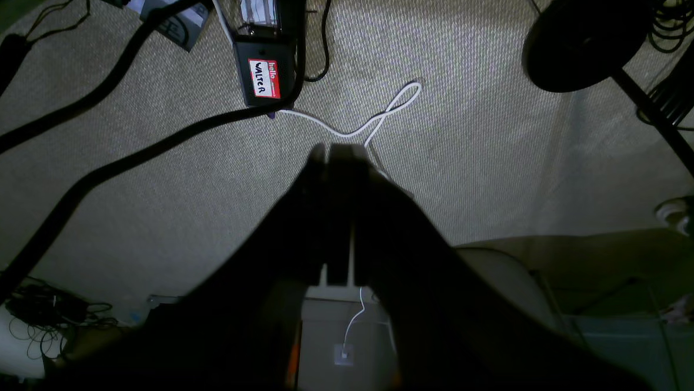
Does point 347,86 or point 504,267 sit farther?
point 504,267

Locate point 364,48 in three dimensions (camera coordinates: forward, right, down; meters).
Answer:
(0.648, 0.036, -0.294)

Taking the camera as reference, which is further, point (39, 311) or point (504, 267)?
point (39, 311)

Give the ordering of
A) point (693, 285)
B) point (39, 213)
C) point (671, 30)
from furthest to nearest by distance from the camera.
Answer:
1. point (693, 285)
2. point (39, 213)
3. point (671, 30)

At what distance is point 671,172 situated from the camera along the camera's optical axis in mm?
885

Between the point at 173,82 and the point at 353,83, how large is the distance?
0.390 metres

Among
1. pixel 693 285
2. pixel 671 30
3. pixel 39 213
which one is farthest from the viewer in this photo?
pixel 693 285

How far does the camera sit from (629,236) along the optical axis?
111.5 cm

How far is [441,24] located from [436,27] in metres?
0.011

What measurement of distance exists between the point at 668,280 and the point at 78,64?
214.8cm

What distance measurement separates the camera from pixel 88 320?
1.622 meters

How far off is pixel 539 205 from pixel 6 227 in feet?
5.795

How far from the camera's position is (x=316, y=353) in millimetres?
1482

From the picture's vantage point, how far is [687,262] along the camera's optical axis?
49.39 inches

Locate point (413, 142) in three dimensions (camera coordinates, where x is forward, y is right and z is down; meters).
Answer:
(0.821, 0.167, -0.135)

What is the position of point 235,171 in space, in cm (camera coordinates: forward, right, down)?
(89.9, -31.2, -6.6)

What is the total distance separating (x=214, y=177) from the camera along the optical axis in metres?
0.918

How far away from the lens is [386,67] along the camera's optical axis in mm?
678

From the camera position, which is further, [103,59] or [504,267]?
[504,267]

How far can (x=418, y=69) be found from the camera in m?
0.680

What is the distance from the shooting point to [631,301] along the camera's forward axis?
1.485 meters

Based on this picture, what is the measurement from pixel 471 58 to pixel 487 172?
0.341 metres

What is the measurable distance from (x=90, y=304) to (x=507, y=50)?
79.42 inches
